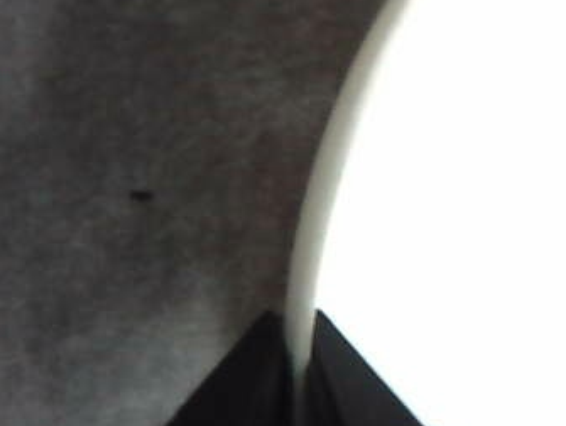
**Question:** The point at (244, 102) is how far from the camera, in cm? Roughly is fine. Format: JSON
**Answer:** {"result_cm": 13}

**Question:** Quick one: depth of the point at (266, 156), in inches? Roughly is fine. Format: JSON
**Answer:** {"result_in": 5}

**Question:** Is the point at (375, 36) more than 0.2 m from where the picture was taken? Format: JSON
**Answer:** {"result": false}

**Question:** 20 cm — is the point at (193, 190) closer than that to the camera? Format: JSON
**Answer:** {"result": true}

